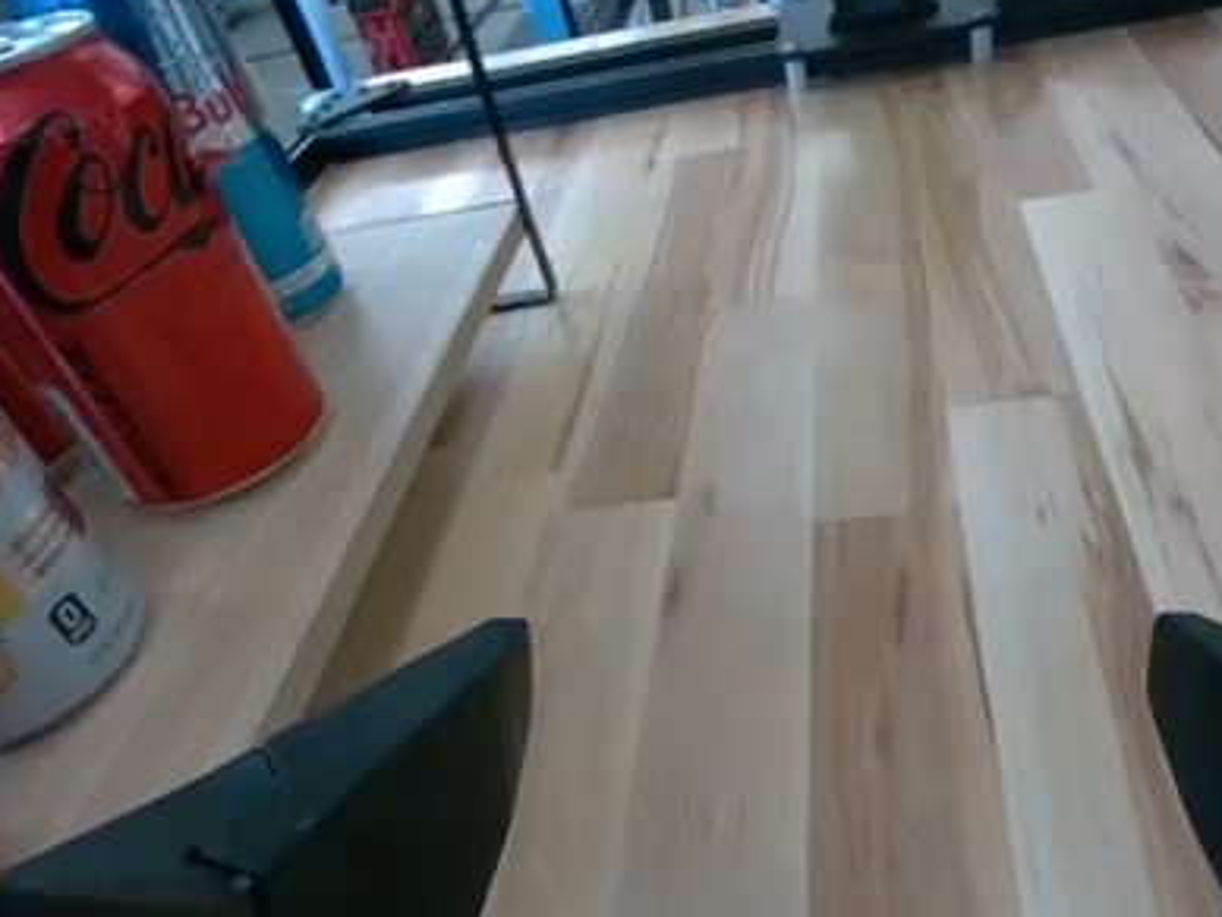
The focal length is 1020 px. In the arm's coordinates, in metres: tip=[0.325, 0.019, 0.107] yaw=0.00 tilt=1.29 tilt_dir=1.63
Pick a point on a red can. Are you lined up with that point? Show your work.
Red can: pixel (26, 130)
Going straight down, the gripper lands: below the image
Offset right in the image ≈ -0.170 m
Offset up in the image ≈ 0.154 m
Image right, in the arm's axes = (cos(yaw), sin(yaw)) = (cos(0.00), sin(0.00)) = (1.000, 0.000)
Image up, in the arm's axes = (-sin(yaw), cos(yaw)) = (0.000, 1.000)
Move = offset right * image right + offset up * image up = -0.170 * (1.000, 0.000) + 0.154 * (0.000, 1.000) = (-0.170, 0.154) m
Target = tip + move = (0.325, 0.019) + (-0.170, 0.154) = (0.155, 0.173) m
Length of the move = sqrt((-0.170)^2 + 0.154^2) = 0.229 m
Lined up (within 0.02 m)? 0.229 >= 0.02, so no
